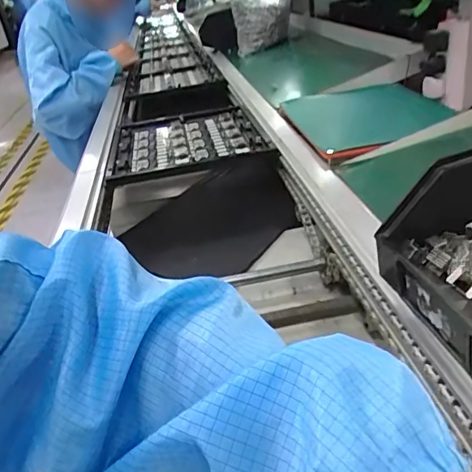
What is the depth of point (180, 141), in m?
0.812
